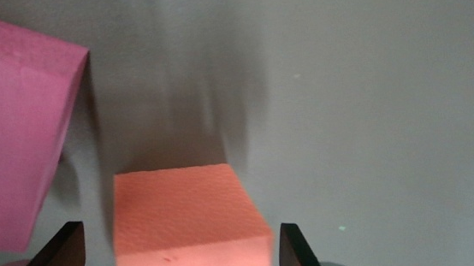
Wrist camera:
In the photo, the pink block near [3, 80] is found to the left of the gripper.
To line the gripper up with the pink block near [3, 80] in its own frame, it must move 3.1 inches up.
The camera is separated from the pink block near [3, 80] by 3.5 inches.
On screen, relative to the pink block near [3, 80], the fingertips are lower.
